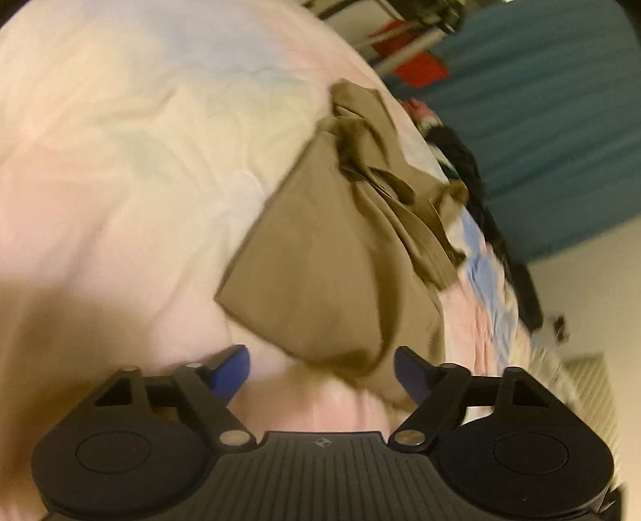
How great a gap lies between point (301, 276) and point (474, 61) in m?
1.719

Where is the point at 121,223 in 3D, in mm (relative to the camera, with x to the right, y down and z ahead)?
(-99, -28, 120)

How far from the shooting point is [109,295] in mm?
108

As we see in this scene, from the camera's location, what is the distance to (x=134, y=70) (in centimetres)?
13.9

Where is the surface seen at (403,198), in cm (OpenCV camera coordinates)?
(8.7, -9.0, 31.3)

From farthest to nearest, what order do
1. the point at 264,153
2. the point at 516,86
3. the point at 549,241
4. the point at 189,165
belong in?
1. the point at 549,241
2. the point at 516,86
3. the point at 264,153
4. the point at 189,165

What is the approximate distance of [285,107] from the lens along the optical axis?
0.871ft

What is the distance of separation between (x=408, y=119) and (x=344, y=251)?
1.918 feet

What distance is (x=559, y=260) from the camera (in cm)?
173.8

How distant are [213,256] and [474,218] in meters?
1.532

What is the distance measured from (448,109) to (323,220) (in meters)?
1.652

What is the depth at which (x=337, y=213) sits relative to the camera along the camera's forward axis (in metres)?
0.245

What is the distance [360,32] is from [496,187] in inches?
49.79

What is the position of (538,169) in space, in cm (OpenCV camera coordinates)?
(135.8, -69.9, 143.9)

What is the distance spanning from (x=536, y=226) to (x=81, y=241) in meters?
2.323

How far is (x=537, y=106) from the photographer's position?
1169 millimetres

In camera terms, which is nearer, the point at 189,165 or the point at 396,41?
the point at 189,165

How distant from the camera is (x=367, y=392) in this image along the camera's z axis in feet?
0.735

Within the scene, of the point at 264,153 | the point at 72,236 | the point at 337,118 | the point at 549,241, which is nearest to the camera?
the point at 72,236

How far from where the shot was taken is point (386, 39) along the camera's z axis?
940mm

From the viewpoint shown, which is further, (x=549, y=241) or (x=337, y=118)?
(x=549, y=241)

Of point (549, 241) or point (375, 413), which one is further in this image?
point (549, 241)

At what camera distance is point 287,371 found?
17.6cm
